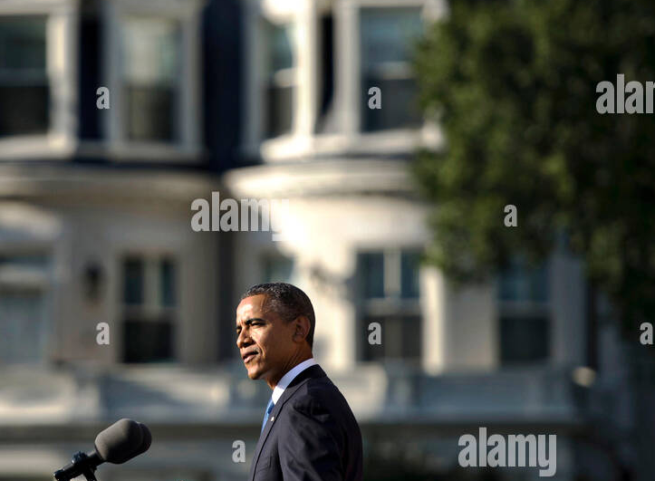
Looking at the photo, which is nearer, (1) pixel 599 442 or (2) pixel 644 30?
(2) pixel 644 30

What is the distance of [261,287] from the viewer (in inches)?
262

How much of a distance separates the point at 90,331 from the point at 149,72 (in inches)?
185

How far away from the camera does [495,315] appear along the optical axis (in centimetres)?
3202

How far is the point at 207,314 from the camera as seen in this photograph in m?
33.5

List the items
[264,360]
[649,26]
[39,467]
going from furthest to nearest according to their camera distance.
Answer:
[39,467] → [649,26] → [264,360]

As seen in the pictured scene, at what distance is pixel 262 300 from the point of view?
6.64 meters

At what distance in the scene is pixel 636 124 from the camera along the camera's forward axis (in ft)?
76.3

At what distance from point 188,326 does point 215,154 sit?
3070 mm

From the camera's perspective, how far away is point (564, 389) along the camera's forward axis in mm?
30665

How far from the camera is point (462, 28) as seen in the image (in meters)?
26.3

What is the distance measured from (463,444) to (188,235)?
639cm

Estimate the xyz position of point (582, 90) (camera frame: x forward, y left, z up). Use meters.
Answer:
(24.30, -3.19, 1.89)

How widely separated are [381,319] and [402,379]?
184 centimetres

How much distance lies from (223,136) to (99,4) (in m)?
3.15

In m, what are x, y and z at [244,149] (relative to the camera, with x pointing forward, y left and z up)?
(33.39, 1.45, 1.59)

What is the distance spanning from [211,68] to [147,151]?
7.16 ft

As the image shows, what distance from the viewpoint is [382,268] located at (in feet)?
105

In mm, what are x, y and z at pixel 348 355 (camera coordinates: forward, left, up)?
(31797, -344, -1903)

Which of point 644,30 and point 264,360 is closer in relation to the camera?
point 264,360

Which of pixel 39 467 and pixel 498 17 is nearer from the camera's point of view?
pixel 498 17

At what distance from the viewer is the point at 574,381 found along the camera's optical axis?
30.9 m

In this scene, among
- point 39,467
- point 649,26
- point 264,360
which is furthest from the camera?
point 39,467
